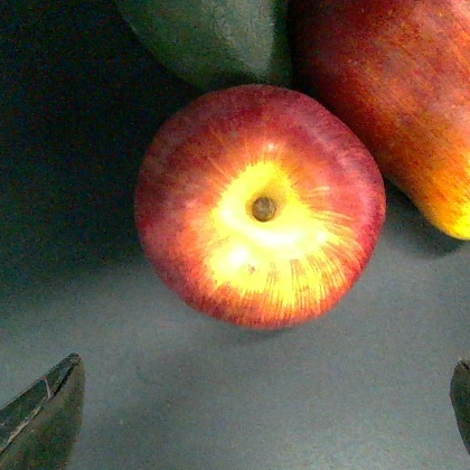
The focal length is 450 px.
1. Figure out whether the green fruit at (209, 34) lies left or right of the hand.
left
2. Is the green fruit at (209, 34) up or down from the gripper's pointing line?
up
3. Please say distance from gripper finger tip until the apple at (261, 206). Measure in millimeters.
53 mm
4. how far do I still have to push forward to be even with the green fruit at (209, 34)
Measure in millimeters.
100 mm
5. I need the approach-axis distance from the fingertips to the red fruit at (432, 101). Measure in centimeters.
8 cm
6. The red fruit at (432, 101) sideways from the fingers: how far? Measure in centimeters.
right 6 cm
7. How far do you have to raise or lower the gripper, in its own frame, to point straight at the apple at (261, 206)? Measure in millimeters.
up 21 mm
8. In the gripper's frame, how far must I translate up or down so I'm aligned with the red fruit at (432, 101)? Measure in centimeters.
up 5 cm
